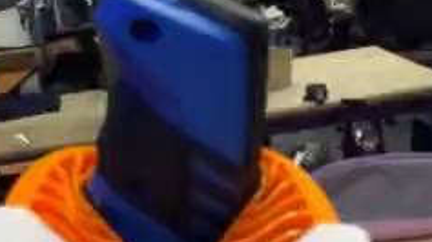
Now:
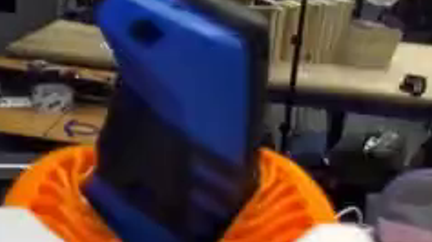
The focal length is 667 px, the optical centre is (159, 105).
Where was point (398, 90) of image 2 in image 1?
[302, 102]
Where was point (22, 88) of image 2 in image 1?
out of view
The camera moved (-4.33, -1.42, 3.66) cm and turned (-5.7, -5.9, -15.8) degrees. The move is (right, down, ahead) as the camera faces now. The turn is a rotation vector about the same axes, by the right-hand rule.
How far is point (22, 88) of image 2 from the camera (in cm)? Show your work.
Match in image 1: out of view, so can't triangulate
Estimated depth ≈ 165.9 cm
